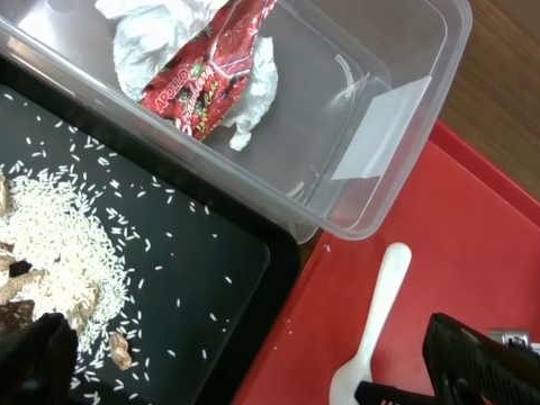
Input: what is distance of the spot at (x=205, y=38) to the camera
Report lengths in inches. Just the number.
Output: 9.5
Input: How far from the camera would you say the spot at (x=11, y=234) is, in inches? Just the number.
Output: 9.3
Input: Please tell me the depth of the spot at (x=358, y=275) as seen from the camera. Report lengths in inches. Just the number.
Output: 12.8
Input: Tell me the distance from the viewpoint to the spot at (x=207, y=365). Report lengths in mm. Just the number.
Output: 278
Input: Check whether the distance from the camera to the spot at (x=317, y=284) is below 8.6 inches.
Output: no
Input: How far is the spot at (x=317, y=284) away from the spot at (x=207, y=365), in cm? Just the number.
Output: 11.0
